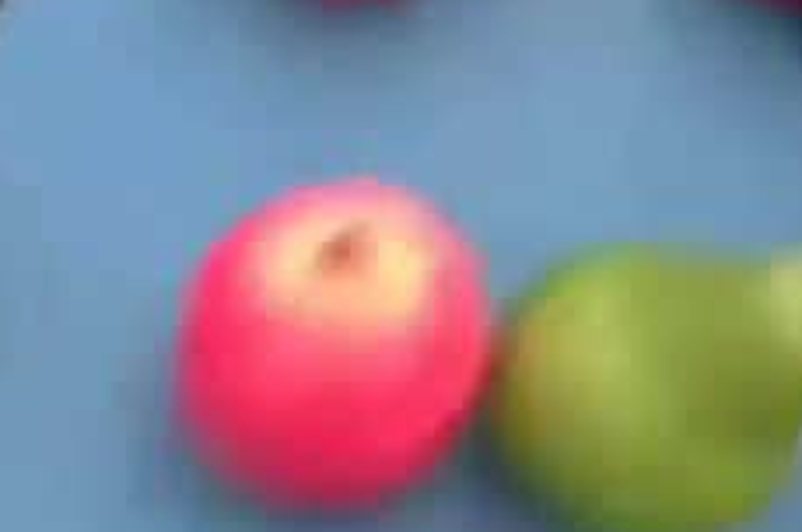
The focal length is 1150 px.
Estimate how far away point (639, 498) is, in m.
0.254
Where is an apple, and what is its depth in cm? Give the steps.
Location: (334, 337)
Edge pixels: (330, 183), (330, 505)
Size in the image = 505 - 183 = 322 px
Physical size ≈ 7.3 cm
Distance = focal length · physical size / size in the image = 1150 · 7.3 / 322 = 26.1 cm
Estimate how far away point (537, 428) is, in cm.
25.6
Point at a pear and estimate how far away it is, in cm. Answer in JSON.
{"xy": [674, 393], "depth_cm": 24.4}
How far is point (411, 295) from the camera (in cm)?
25.1
